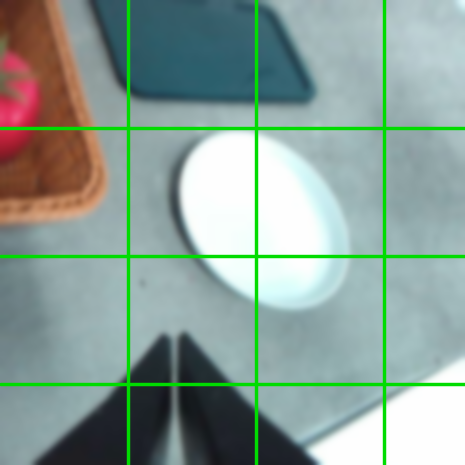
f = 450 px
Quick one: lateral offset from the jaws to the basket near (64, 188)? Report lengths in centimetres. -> left 8.0 centimeters
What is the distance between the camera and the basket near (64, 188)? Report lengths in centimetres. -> 32.2 centimeters
